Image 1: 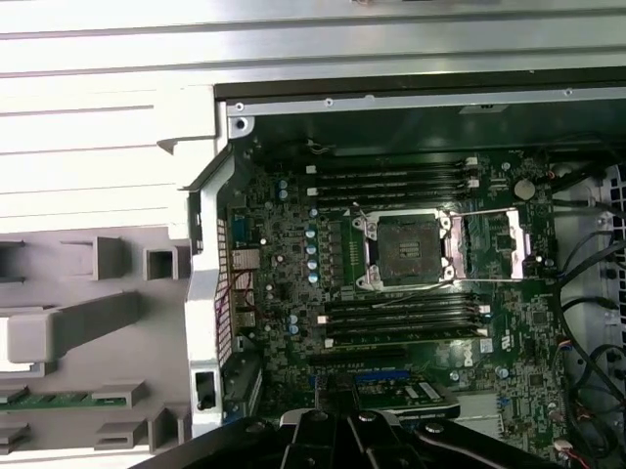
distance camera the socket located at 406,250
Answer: The socket located at 406,250 is at a depth of 36.3 centimeters.
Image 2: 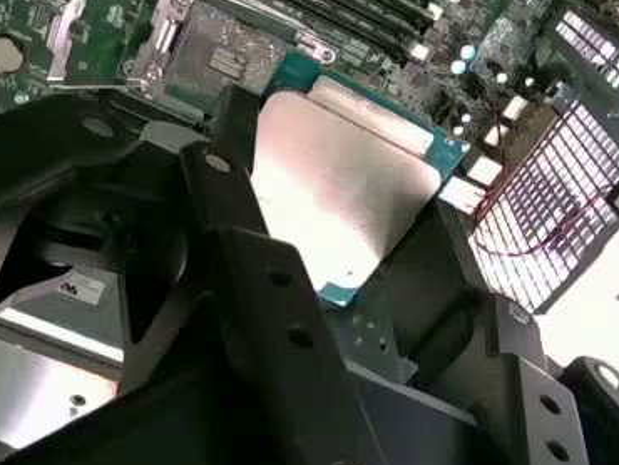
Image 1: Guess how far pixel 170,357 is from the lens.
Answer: The estimated depth of pixel 170,357 from the camera is 37.3 centimeters.
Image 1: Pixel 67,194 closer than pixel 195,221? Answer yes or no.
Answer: no
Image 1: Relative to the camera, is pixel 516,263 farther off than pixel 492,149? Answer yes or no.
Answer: no
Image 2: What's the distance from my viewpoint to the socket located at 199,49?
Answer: The socket located at 199,49 lies at roughly 35.8 centimeters from the camera.
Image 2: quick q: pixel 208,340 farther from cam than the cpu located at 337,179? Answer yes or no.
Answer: no
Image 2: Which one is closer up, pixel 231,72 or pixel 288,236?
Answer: Of pixel 231,72 and pixel 288,236, the lower depth value goes to pixel 288,236.
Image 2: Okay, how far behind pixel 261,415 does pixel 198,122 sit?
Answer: From the camera, pixel 198,122 is more distant than pixel 261,415 by 31.5 centimeters.
